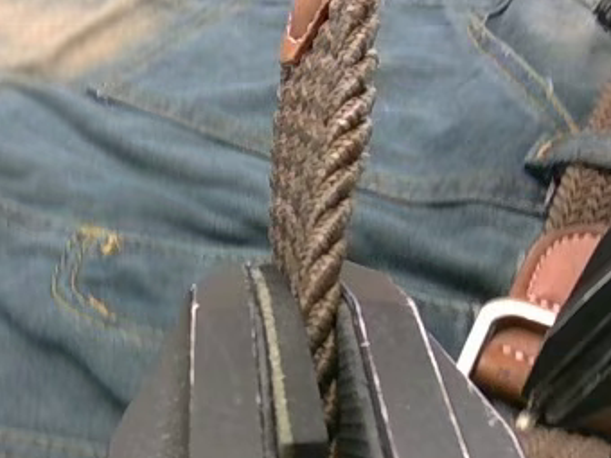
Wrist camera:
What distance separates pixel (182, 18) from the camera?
38.1 cm
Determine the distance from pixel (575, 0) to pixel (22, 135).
24.6 cm
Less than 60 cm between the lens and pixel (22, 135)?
yes
